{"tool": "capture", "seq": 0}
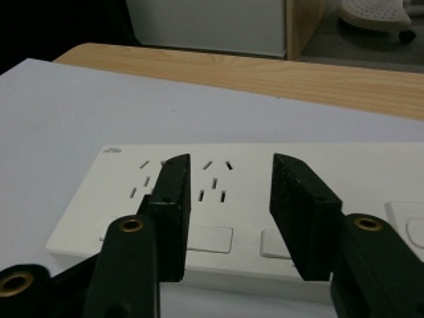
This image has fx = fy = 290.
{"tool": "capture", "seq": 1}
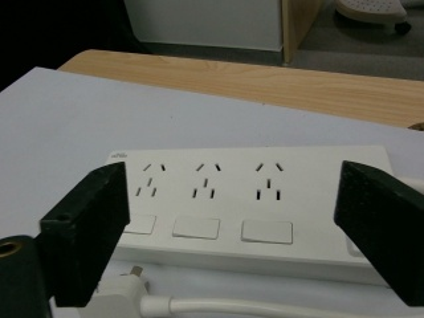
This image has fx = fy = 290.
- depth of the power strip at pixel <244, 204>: 18.7 cm.
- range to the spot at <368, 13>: 138.7 cm.
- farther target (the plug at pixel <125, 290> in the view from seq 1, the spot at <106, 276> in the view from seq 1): The spot at <106, 276> in the view from seq 1.
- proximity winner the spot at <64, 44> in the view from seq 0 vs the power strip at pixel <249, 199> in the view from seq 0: The power strip at pixel <249, 199> in the view from seq 0.
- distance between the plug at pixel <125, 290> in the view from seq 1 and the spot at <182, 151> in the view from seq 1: 11.1 cm.
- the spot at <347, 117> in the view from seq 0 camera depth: 22.3 cm.
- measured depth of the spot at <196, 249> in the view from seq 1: 17.3 cm.
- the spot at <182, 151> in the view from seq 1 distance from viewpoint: 23.0 cm.
